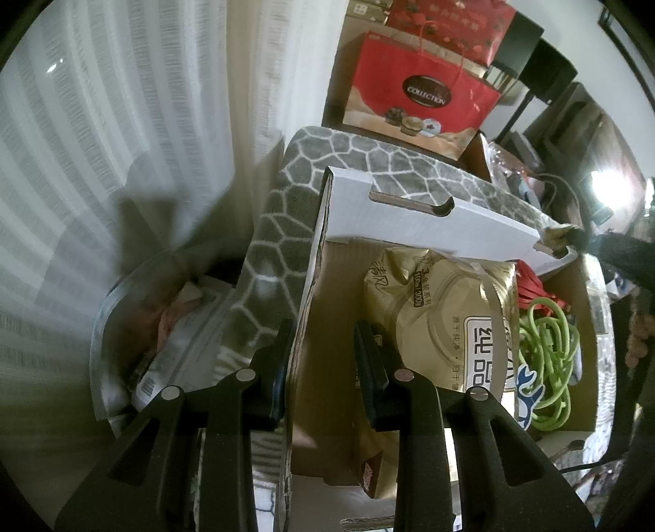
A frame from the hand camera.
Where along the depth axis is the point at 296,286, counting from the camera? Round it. 17 centimetres
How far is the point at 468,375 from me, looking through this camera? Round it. 9 centimetres
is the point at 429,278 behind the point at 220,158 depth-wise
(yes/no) no
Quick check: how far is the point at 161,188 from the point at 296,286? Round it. 24 centimetres
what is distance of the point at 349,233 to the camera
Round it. 17 centimetres
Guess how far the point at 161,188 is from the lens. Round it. 27 centimetres
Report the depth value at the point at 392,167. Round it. 23 centimetres
